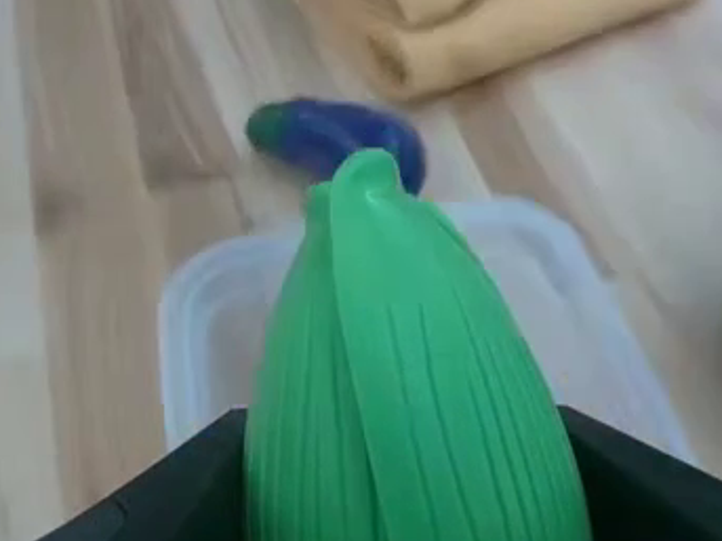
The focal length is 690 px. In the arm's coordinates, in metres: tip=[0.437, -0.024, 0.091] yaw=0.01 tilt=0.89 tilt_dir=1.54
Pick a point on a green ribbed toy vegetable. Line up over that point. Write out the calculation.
Green ribbed toy vegetable: at (419, 483)
Where the gripper would land: (401, 433)
Offset right in the image: about -0.002 m
Offset up in the image: about -0.017 m
Image right, in the arm's axes = (cos(yaw), sin(yaw)) = (cos(0.01), sin(0.01)) = (1.000, 0.010)
Image up, in the arm's axes = (-sin(yaw), cos(yaw)) = (-0.010, 1.000)
Move = offset right * image right + offset up * image up = -0.002 * (1.000, 0.010) + (-0.017) * (-0.010, 1.000) = (-0.002, -0.017) m
New position = tip + move = (0.437, -0.024) + (-0.002, -0.017) = (0.435, -0.041) m
Distance to move = sqrt((-0.002)^2 + (-0.017)^2) = 0.017 m
Already lined up (within 0.02 m)? 0.017 < 0.02, so yes
